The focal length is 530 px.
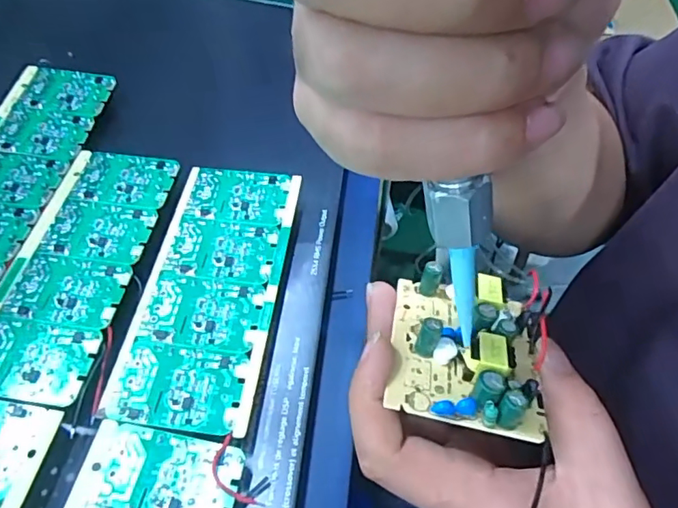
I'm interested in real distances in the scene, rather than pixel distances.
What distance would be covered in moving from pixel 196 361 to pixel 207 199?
90 mm

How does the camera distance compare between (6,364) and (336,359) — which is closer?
(6,364)

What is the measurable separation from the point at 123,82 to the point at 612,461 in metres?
0.497

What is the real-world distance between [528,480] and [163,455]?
0.134 m

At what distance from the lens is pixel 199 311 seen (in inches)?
9.28

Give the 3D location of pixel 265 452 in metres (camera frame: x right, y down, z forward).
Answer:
(-0.030, 0.081, 0.218)

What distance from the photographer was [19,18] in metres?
0.437

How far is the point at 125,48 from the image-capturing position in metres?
0.480

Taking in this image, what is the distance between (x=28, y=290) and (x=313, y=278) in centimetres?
13.2

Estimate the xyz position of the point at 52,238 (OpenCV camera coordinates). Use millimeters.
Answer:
(-141, -7, 256)

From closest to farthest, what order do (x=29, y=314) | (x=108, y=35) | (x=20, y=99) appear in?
(x=29, y=314) < (x=20, y=99) < (x=108, y=35)

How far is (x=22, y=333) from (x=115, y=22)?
34.0 cm

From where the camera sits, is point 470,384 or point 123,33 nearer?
point 470,384

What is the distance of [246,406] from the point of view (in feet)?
0.695

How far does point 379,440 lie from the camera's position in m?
0.186

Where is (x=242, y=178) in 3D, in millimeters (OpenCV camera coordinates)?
(-52, -41, 280)

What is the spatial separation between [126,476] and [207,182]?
148 millimetres

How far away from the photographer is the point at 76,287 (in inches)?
9.41

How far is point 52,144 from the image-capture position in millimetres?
295

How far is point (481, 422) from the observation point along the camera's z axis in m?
0.186

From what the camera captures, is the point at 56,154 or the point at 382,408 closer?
the point at 382,408

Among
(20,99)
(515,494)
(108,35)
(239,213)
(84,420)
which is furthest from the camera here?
(108,35)

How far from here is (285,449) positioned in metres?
0.219
